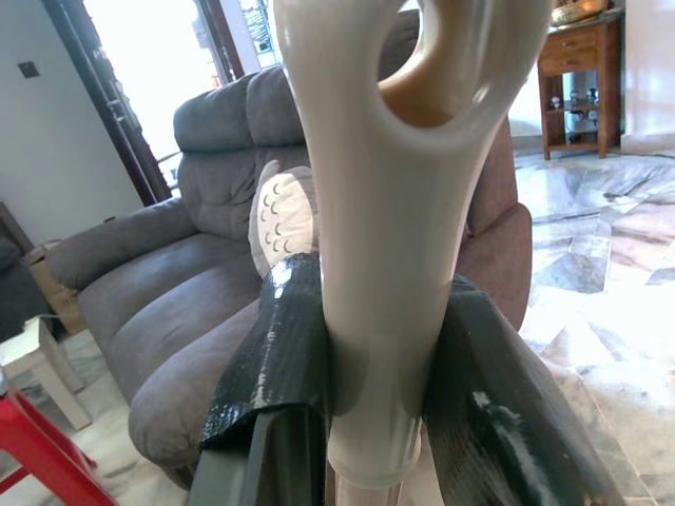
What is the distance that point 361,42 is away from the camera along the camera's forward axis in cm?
7.4

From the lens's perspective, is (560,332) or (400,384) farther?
(560,332)

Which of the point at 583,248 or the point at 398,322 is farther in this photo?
the point at 583,248

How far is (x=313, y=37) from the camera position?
0.245 feet

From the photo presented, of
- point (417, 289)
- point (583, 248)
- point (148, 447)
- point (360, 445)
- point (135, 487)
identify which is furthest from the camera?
point (583, 248)

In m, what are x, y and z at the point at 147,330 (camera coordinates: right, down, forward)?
(-0.453, 0.185, 1.006)

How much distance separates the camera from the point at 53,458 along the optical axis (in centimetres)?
97.2

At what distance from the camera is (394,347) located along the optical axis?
69 millimetres

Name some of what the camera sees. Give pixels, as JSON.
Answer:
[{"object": "cream broom handle", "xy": [385, 211]}]

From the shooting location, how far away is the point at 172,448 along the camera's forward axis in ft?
1.855

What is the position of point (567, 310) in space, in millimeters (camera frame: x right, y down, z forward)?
(683, 176, 1281)

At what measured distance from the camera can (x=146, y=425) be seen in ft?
1.962

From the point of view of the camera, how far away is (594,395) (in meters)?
1.000

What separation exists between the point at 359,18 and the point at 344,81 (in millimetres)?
10

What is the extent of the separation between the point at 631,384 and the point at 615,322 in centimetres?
23.7

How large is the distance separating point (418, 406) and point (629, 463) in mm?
1027

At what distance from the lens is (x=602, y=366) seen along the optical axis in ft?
3.495
